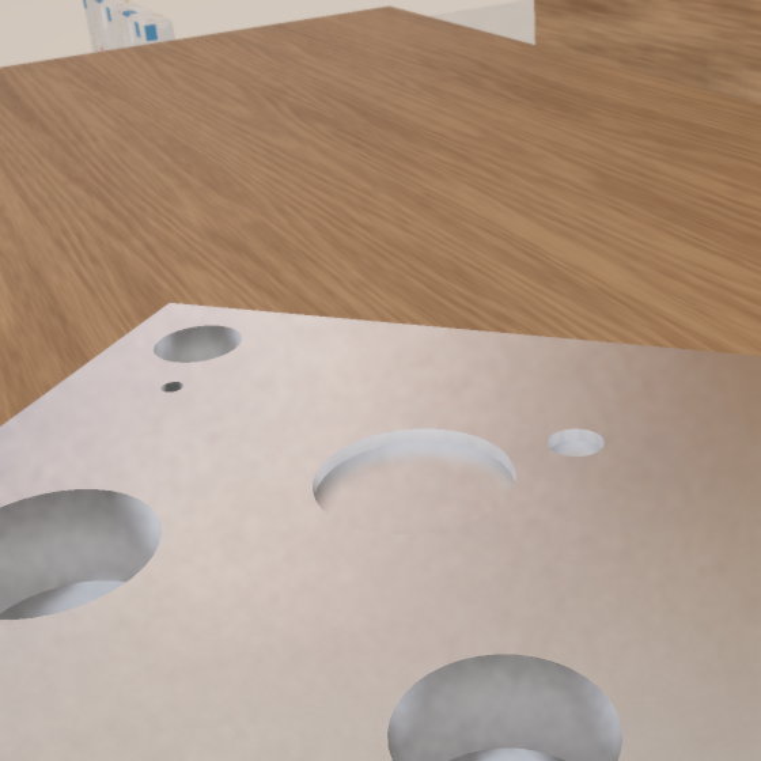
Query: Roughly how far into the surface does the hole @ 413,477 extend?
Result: 0.003 m
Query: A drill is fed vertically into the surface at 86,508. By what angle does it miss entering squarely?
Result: 90°
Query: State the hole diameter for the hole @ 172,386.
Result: 0.006 m
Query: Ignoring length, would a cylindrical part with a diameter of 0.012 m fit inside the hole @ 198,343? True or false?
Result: true
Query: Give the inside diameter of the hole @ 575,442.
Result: 0.013 m
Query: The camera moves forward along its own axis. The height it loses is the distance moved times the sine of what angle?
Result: 26°
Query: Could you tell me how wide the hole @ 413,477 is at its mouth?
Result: 0.045 m
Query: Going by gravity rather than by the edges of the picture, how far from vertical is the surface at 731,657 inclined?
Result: 90°
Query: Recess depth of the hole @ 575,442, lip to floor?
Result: 0.003 m
